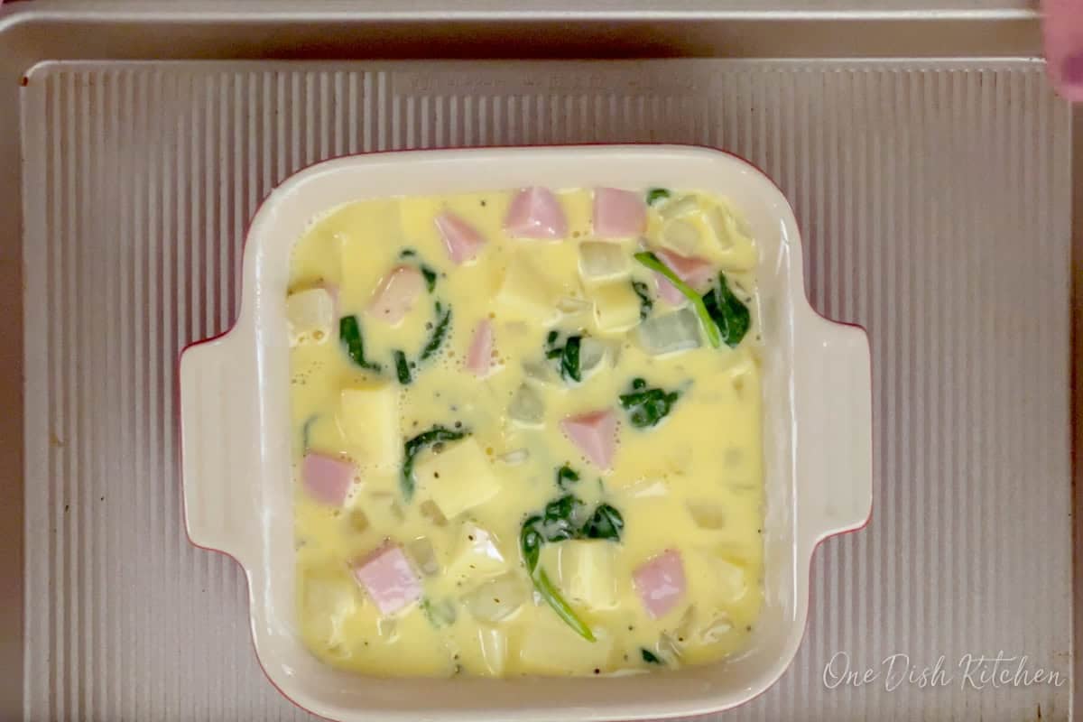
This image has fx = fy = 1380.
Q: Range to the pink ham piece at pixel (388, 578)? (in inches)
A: around 14.1 in
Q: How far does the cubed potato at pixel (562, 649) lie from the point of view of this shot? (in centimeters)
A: around 36.5 cm
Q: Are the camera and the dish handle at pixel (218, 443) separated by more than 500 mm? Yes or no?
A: no
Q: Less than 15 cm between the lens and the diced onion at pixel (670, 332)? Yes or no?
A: no
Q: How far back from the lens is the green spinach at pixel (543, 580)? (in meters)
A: around 0.362 m
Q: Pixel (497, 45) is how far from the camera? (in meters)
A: around 0.381 m
